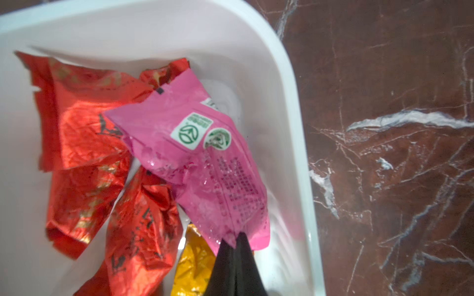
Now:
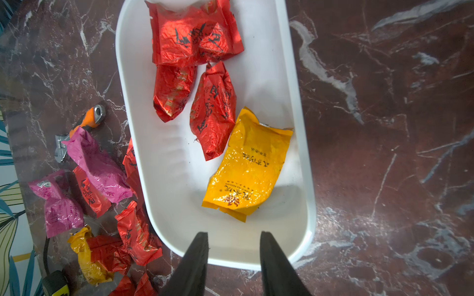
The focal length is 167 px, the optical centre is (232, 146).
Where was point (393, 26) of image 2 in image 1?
[363, 131]
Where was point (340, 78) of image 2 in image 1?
[319, 172]
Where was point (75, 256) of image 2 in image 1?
out of view
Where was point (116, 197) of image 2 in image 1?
out of view
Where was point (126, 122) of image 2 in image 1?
out of view
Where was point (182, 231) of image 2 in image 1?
out of view
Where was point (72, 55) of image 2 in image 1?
out of view
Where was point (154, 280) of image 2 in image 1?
out of view
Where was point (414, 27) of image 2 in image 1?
[377, 135]
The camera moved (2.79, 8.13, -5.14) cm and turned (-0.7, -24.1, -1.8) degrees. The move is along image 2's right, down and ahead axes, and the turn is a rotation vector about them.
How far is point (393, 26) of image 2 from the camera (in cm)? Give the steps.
Same point in image 1: (363, 131)
Lens distortion: small, but non-square pixels can throw off triangulation
Estimated depth ≈ 13.4 cm
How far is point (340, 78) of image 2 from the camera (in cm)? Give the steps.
Same point in image 1: (319, 172)
Lens distortion: small
Corrected for the turn = (319, 172) rotated by (0.7, 24.1, 1.8) degrees = (441, 186)
Shift in y = 186 − 78 = 108 px
Pixels from centre = 186 − 146 = 40 px
Depth = (focal length × move down − pixels from centre × move ahead) ÷ shift = (167 × 8.13 − 40 × (-5.14)) ÷ 108 = (1357.71 − (-205.6)) ÷ 108 = 1563.31 ÷ 108 = 14.5 cm
